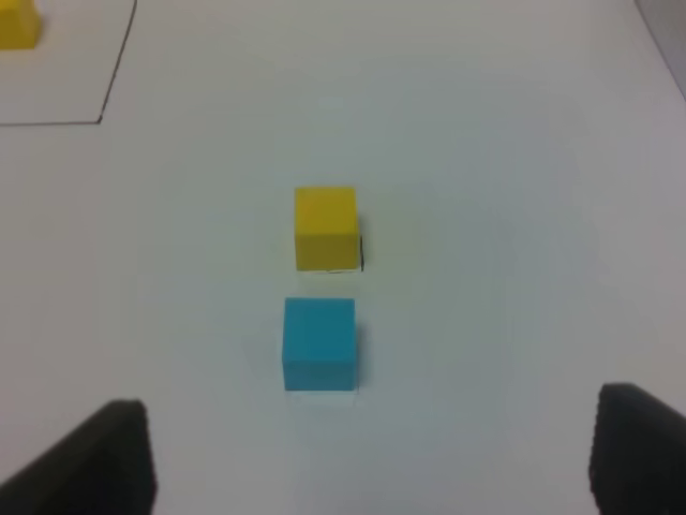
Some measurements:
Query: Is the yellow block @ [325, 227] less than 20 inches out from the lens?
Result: yes
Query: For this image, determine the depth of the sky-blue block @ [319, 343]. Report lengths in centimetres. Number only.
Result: 26.7
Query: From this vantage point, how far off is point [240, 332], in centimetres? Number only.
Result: 29.4
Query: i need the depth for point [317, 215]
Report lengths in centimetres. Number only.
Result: 30.3
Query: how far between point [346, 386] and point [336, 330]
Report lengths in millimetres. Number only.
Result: 25
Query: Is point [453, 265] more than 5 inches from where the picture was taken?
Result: yes
